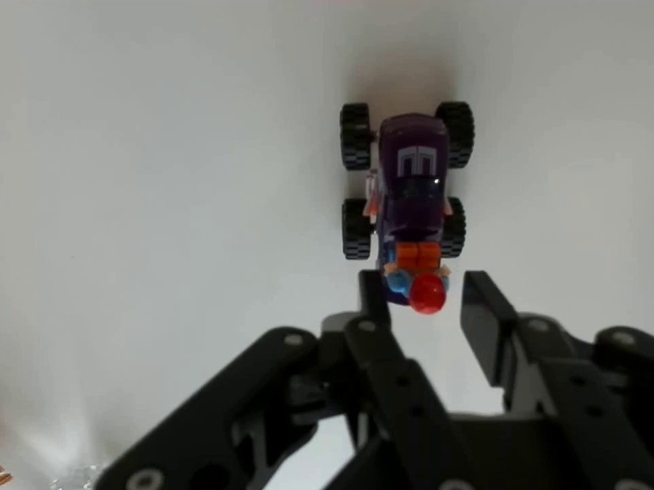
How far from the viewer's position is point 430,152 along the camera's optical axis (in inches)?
7.23

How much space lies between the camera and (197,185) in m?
0.228

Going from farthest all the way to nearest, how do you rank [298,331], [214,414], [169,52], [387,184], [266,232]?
1. [266,232]
2. [169,52]
3. [387,184]
4. [298,331]
5. [214,414]

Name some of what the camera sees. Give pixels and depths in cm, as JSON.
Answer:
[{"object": "toy car", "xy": [415, 198], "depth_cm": 18.6}]

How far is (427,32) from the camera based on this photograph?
206 mm

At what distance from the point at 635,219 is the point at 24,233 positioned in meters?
0.287

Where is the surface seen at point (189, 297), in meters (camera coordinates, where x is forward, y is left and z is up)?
(0.247, 0.068, -0.026)

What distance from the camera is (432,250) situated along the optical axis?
7.40 inches

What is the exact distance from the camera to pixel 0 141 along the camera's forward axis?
222mm

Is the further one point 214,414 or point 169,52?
point 169,52

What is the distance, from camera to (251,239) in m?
0.237

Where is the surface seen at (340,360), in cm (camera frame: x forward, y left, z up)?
(12.1, -0.3, -2.8)

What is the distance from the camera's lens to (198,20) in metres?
0.205

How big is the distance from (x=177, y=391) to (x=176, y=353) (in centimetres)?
2.4

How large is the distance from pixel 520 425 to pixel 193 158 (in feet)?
0.582

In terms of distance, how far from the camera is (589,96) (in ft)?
0.704

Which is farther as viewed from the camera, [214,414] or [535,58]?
[535,58]

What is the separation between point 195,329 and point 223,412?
165 millimetres
